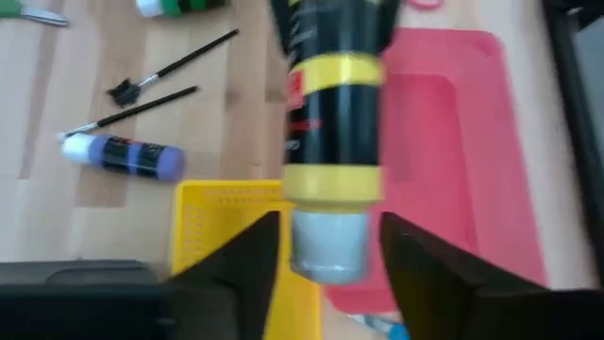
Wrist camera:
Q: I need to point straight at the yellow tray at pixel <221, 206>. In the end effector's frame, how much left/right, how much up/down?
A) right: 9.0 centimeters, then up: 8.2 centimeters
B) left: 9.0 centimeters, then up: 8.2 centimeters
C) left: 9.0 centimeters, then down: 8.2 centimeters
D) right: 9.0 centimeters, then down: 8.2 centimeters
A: C
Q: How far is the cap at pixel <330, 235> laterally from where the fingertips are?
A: left: 0.2 centimeters
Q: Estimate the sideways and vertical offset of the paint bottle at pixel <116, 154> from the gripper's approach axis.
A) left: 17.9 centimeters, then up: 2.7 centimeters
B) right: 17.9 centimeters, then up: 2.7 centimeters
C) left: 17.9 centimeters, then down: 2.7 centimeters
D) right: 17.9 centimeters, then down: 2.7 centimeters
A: C
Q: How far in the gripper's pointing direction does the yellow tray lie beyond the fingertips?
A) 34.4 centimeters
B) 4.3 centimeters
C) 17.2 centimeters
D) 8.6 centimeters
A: C
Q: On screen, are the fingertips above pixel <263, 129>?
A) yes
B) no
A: B
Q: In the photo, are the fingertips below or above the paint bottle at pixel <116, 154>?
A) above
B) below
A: B
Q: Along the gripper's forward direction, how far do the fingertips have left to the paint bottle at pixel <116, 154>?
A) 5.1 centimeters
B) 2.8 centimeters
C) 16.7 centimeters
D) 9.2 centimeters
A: C
